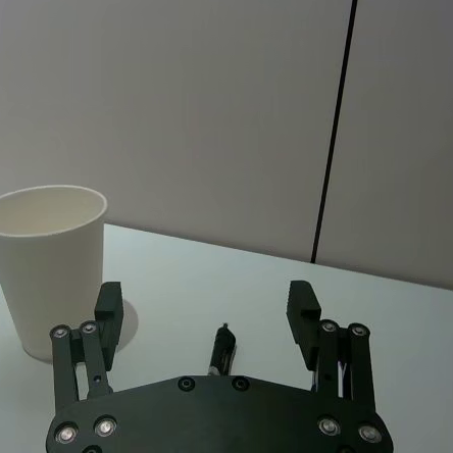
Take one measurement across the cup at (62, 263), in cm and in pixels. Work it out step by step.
True size ≈ 7.3 cm
Endpoints: (2, 286), (102, 249)
Apparent size = √((102 - 2)² + (286 - 249)²) = 107 px
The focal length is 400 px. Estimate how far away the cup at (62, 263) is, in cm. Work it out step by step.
Distance from the camera = focal length · true size / apparent size = 400 · 7.3 / 107 = 27.3 cm
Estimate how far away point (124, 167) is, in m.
0.481
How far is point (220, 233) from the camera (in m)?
0.470
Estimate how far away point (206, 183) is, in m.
0.451
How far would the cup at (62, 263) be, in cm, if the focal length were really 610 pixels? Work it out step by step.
Distance from the camera = focal length · true size / apparent size = 610 · 7.3 / 107 = 41.6 cm
